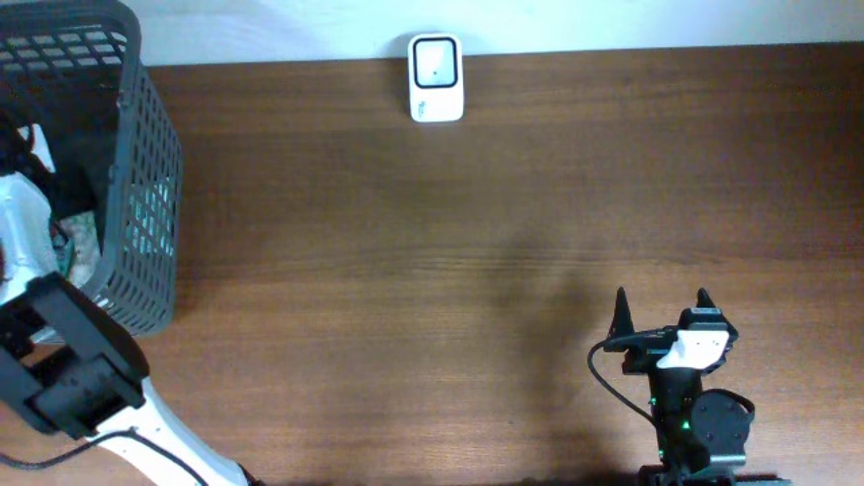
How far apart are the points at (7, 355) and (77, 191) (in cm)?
37.7
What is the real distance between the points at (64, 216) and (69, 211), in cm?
1.1
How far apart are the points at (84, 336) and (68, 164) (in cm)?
39.5
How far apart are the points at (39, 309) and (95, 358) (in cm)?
6.1
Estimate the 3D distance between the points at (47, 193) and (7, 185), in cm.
6.0
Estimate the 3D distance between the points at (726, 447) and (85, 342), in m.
0.58
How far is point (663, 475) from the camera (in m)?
0.65
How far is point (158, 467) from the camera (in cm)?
59.2
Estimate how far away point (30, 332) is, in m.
0.52
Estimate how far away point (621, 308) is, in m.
0.74
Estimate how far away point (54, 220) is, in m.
0.80
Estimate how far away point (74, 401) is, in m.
0.52
